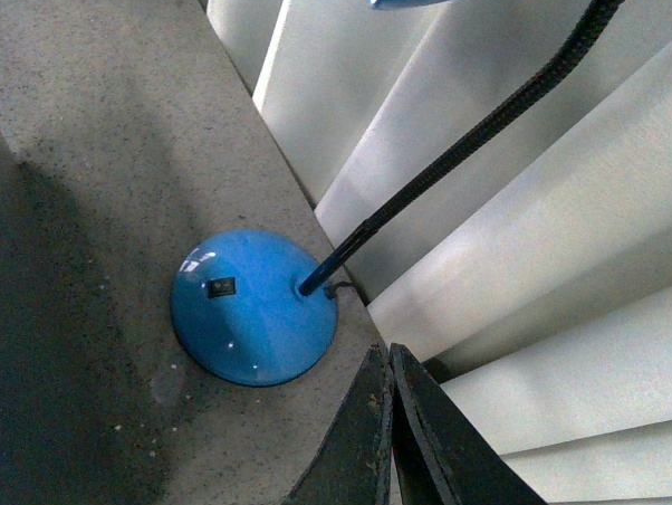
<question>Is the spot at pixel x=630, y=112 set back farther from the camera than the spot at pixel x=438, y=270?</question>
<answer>no</answer>
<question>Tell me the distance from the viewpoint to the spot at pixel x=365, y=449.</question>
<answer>6.7 cm</answer>
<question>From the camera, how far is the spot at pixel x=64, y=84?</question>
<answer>41.6 cm</answer>
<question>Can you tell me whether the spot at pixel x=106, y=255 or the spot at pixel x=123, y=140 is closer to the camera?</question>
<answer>the spot at pixel x=106, y=255</answer>
